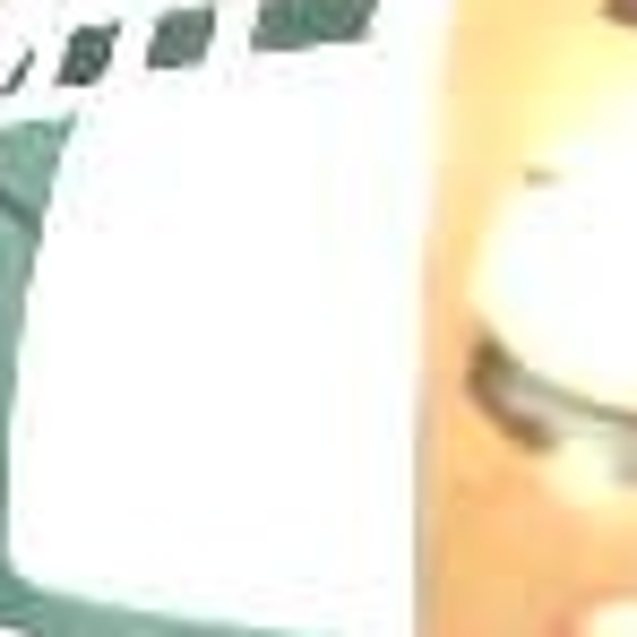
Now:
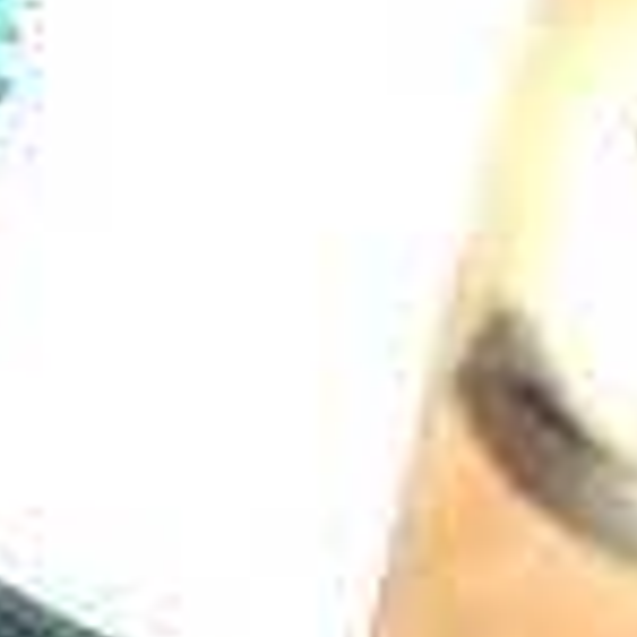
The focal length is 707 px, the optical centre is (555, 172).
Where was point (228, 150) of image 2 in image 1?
[272, 261]
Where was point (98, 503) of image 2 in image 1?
[235, 517]
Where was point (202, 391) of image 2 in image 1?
[291, 419]
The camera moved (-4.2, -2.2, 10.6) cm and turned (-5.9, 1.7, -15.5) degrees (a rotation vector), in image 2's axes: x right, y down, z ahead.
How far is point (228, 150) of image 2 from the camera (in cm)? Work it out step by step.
Match in image 1: (272, 261)
Lens distortion: too large to triangulate
Estimated depth ≈ 21.3 cm
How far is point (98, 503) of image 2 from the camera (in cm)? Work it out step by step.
Match in image 1: (235, 517)
Lens distortion: too large to triangulate
Estimated depth ≈ 17.6 cm
